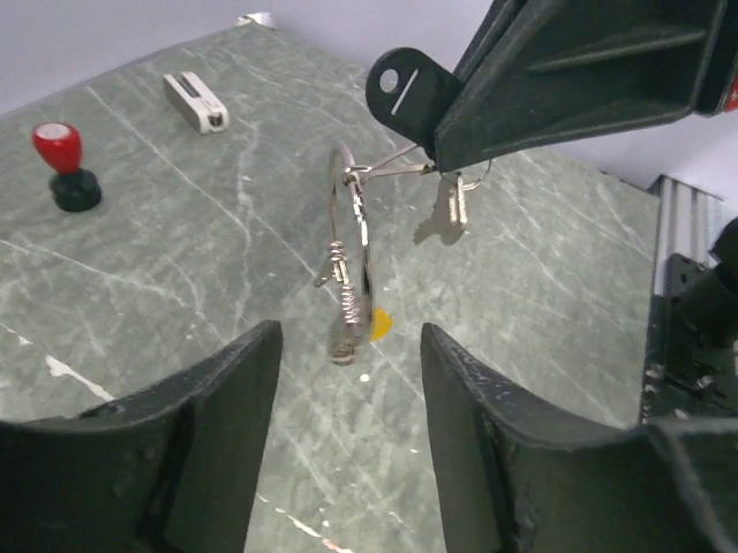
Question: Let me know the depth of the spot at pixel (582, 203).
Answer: 23.1 inches

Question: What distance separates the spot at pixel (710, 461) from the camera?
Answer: 1.3 inches

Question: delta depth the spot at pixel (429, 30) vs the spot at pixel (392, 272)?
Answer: 9.7 inches

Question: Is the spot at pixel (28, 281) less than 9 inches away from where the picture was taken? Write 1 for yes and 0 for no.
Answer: 0

